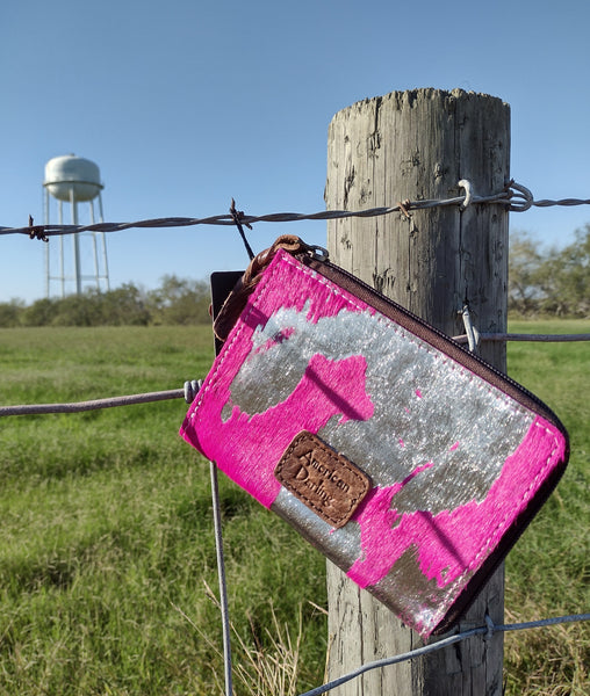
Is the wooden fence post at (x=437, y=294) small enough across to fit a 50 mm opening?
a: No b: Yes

a

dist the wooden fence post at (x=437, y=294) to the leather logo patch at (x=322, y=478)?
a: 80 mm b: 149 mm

b

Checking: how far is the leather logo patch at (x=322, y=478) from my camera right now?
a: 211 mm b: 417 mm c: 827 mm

b

